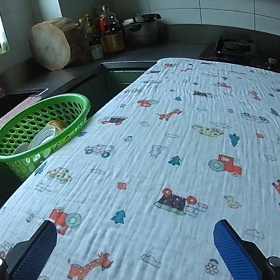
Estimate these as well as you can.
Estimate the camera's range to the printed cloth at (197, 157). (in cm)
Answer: 26.1 cm
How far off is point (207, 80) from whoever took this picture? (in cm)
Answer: 48.6 cm
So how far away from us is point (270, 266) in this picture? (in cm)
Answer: 5.6 cm
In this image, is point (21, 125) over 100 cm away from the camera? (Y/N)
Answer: N
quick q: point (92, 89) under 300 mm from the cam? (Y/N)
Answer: N
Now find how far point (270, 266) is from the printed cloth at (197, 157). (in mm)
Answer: 208 mm
